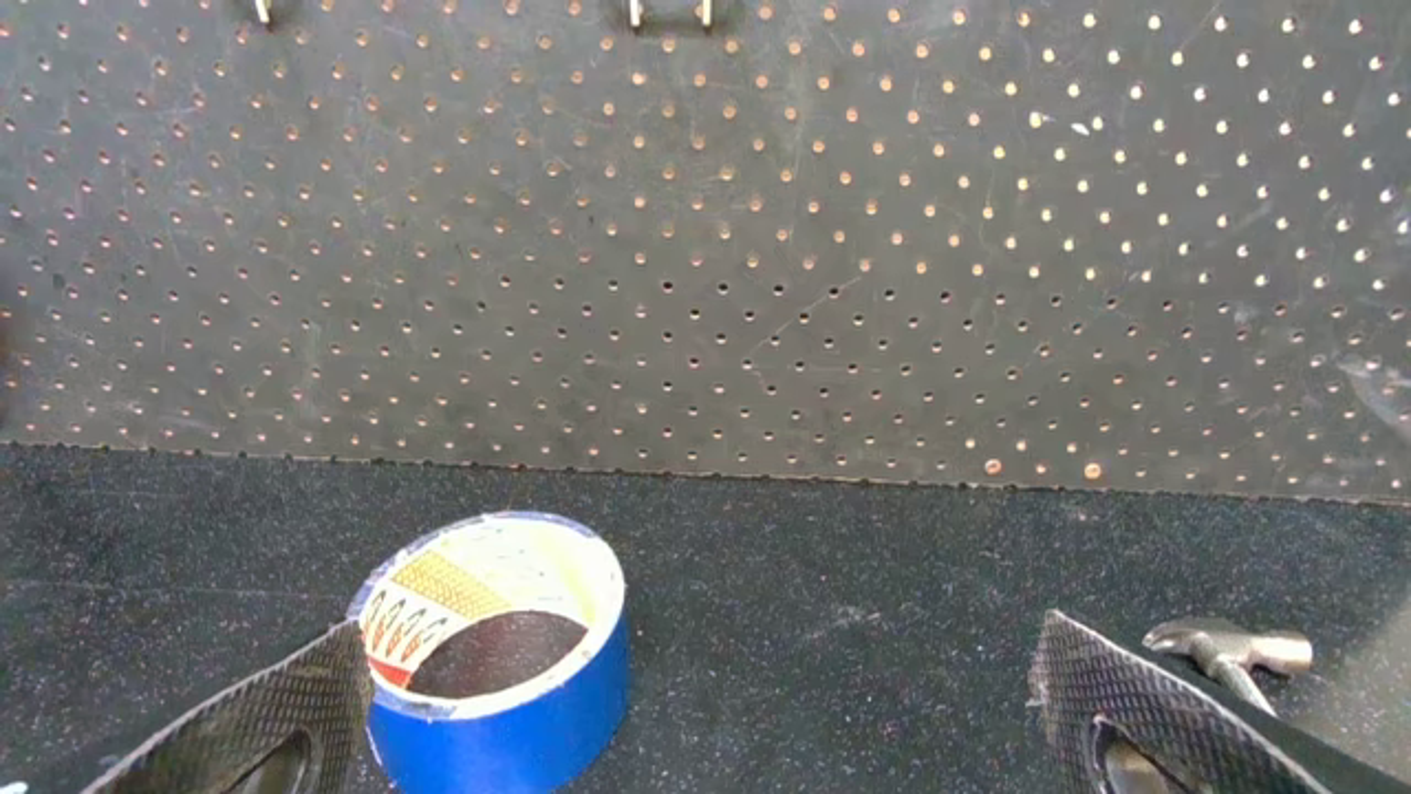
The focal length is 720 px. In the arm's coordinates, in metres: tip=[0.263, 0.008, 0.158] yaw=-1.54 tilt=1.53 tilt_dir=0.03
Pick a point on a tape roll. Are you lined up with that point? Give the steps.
Tape roll: pixel (497, 649)
Going straight down, the gripper lands: below the image
Error right in the image ≈ -0.079 m
Error up in the image ≈ 0.121 m
Image right, in the arm's axes = (cos(yaw), sin(yaw)) = (cos(-1.54), sin(-1.54)) = (0.031, -1.000)
Image up, in the arm's axes = (-sin(yaw), cos(yaw)) = (1.000, 0.031)
Move = error right · image right + error up · image up = -0.079 · (0.031, -1.000) + 0.121 · (1.000, 0.031) = (0.119, 0.083) m
New position = tip + move = (0.263, 0.008) + (0.119, 0.083) = (0.382, 0.091) m
Distance to move = √(0.119² + 0.083²) = 0.145 m
Lined up (within 0.02 m)? 0.145 ≥ 0.02, so no
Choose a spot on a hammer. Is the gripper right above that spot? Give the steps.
Hammer: pixel (1229, 647)
Going straight down, the gripper lands: below the image
Error right in the image ≈ 0.197 m
Error up in the image ≈ 0.118 m
Image right, in the arm's axes = (cos(yaw), sin(yaw)) = (cos(-1.54), sin(-1.54)) = (0.031, -1.000)
Image up, in the arm's axes = (-sin(yaw), cos(yaw)) = (1.000, 0.031)
Move = error right · image right + error up · image up = 0.197 · (0.031, -1.000) + 0.118 · (1.000, 0.031) = (0.124, -0.193) m
New position = tip + move = (0.263, 0.008) + (0.124, -0.193) = (0.387, -0.185) m
Distance to move = √(0.124² + (-0.193)²) = 0.229 m
Lined up (within 0.02 m)? 0.229 ≥ 0.02, so no
